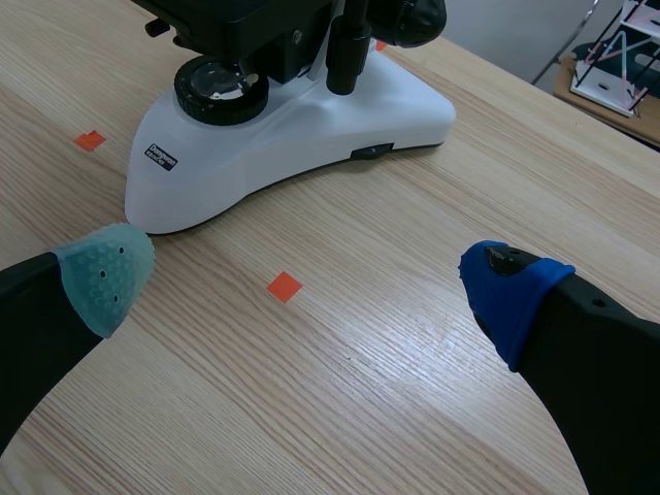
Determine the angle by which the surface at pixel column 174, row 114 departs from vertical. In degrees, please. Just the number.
56
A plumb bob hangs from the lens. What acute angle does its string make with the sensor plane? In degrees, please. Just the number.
61
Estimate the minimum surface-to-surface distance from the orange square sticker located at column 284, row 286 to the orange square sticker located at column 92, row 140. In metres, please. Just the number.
0.193
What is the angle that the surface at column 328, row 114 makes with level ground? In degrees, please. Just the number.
32
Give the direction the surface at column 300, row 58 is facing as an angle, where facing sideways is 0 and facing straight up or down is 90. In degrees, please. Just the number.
10
